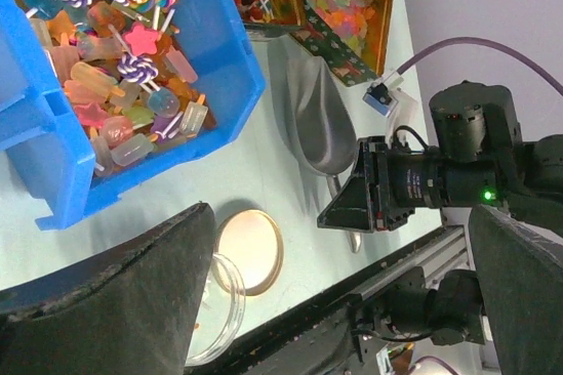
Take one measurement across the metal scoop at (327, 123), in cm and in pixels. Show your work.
True span: about 8.0 cm
Edges: (289, 134), (350, 118)
Span in pixels = sqrt((350 - 289)^2 + (134 - 118)^2) = 63 px
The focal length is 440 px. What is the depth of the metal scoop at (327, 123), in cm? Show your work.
Distance = focal length * true span / span in pixels = 440 * 8.0 / 63 = 55.9 cm
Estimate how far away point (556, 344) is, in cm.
8.8
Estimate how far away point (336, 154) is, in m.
0.528
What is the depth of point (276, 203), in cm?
48.7
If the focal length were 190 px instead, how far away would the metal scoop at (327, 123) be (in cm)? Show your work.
Distance = focal length * true span / span in pixels = 190 * 8.0 / 63 = 24.1 cm
